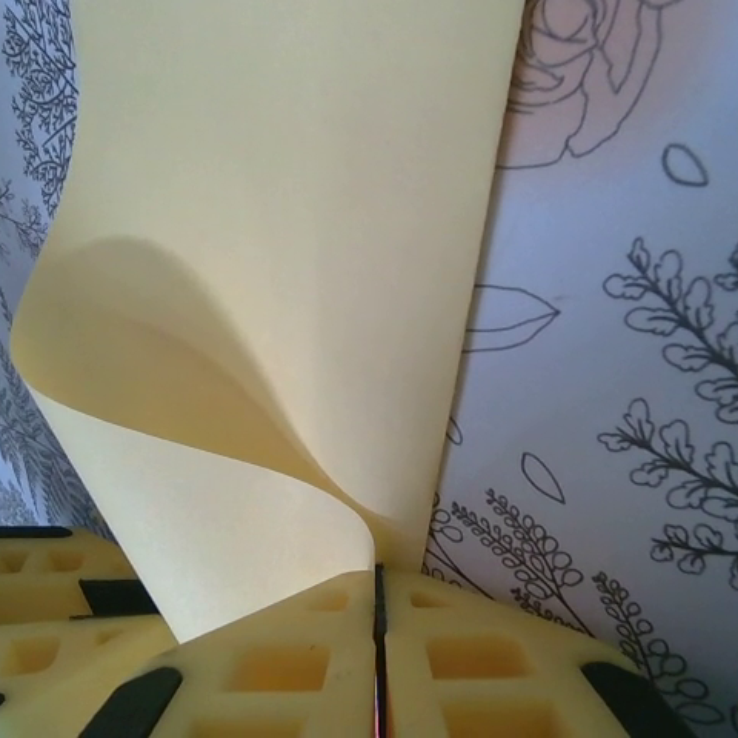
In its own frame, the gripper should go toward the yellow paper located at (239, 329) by 22 millimeters to the left and 38 millimeters up.
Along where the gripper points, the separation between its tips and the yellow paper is 18 millimeters.
